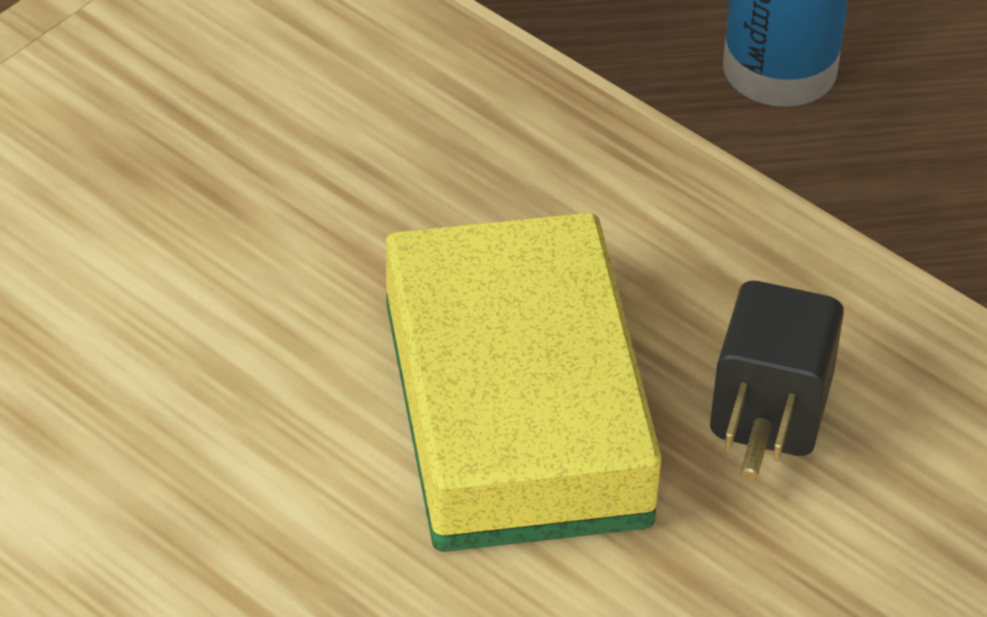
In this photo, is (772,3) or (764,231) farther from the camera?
(772,3)

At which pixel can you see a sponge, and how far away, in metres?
(520, 382), 0.799 metres

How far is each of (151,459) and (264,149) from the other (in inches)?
4.66

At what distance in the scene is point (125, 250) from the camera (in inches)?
34.11

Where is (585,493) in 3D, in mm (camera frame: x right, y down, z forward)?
(23, 47, 788)

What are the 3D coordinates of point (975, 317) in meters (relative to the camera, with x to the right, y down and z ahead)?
(0.133, 0.002, 0.858)

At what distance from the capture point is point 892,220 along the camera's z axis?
1.23 m

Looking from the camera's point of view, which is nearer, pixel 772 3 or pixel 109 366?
pixel 109 366

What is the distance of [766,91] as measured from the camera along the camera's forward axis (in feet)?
4.17

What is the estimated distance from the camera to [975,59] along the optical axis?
4.258ft

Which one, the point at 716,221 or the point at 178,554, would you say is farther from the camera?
the point at 716,221

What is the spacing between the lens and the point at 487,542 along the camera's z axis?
2.614ft

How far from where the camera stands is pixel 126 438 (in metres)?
0.82

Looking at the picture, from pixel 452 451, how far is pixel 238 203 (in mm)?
132

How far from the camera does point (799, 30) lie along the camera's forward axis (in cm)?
124.5

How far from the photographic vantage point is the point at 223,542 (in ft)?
2.62

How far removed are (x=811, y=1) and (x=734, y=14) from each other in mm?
38

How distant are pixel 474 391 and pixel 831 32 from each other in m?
0.50
